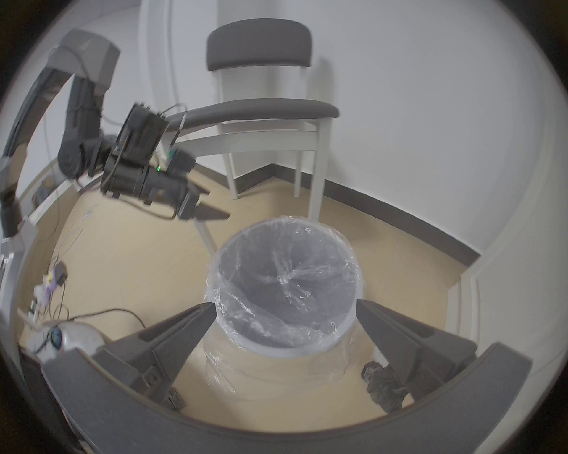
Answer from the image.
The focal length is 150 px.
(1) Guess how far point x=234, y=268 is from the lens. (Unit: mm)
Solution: 241 mm
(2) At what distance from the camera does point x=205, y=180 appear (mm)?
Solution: 976 mm
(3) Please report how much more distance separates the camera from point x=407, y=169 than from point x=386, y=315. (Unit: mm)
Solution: 413 mm
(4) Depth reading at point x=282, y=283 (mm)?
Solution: 290 mm
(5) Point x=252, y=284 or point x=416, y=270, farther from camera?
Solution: Point x=416, y=270
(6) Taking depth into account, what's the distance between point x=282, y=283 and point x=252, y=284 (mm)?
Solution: 58 mm
